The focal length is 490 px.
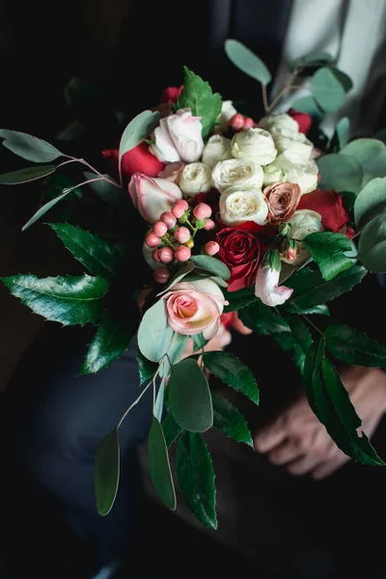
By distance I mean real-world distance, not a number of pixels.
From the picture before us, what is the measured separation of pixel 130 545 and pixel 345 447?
0.64 metres

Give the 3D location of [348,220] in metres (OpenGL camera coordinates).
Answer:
(0.16, 0.07, -0.51)

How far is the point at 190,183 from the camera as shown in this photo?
0.48 m

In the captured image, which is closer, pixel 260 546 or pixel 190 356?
pixel 190 356

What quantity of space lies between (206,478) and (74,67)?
105 cm

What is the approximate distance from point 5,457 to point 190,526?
0.37 m

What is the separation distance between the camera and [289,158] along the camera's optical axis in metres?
0.49

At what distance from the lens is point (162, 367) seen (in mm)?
478

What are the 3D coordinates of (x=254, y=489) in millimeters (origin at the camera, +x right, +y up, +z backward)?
(106, -345, -844)

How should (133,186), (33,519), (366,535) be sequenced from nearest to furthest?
(133,186)
(366,535)
(33,519)

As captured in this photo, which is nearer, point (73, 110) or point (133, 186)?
point (133, 186)

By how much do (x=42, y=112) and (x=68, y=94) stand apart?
41cm

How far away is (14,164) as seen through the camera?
651 mm

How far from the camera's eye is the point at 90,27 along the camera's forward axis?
114 centimetres

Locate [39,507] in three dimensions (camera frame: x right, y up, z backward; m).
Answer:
(-0.29, -0.42, -0.94)

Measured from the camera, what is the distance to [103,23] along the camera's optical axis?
1.12 metres

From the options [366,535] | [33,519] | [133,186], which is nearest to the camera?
[133,186]

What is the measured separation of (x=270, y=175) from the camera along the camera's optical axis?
0.48 meters

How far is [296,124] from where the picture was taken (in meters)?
0.55

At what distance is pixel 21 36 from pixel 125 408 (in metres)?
0.94

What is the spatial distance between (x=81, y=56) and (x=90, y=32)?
6cm

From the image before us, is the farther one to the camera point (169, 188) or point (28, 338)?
point (28, 338)

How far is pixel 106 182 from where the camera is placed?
530 mm
